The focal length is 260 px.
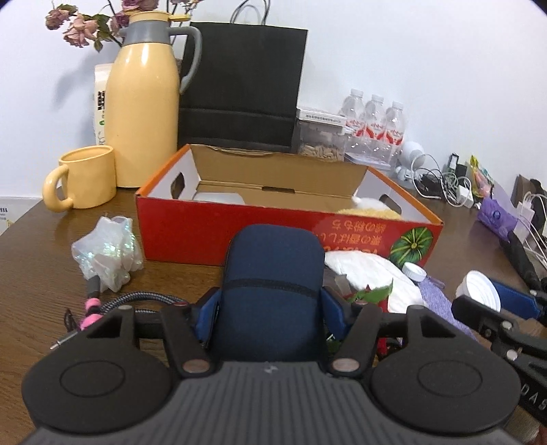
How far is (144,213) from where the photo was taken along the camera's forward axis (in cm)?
20.8

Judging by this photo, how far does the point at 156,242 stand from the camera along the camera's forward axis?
225 millimetres

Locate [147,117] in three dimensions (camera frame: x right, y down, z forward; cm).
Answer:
(-19.8, -17.6, 34.5)

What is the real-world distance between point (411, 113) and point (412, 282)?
0.585m

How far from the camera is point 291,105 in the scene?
1.578ft

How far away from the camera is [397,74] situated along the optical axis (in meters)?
0.551

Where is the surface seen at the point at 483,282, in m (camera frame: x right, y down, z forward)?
(0.153, 0.039, 0.134)

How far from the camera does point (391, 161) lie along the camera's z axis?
2.074 ft

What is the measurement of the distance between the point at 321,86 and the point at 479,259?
1.745 ft

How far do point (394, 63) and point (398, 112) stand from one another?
145 millimetres

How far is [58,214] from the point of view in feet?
0.934

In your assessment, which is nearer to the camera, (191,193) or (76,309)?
(76,309)

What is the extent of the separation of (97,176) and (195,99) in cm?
26.9

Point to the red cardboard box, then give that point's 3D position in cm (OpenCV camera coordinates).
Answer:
[219, 233], at (-4.7, 0.4, 22.6)

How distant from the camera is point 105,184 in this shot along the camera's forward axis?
324 mm

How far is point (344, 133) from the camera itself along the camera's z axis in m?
0.490

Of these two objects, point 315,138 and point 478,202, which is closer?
point 315,138

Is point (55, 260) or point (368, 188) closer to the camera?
point (55, 260)

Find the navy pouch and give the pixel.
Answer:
(272, 274)
